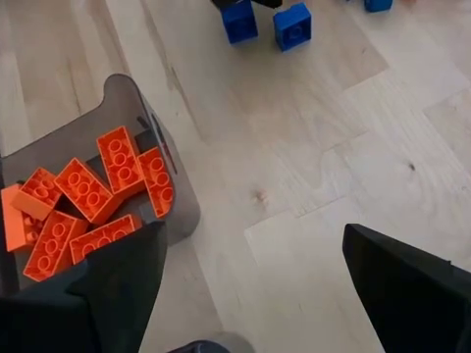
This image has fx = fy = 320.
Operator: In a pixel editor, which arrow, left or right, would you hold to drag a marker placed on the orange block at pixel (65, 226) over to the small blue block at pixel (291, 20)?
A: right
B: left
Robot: A
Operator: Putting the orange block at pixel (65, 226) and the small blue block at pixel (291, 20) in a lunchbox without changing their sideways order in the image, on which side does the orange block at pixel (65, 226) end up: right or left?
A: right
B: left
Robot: B
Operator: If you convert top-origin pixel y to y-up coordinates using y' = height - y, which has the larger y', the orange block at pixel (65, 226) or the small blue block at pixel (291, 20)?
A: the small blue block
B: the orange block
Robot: A
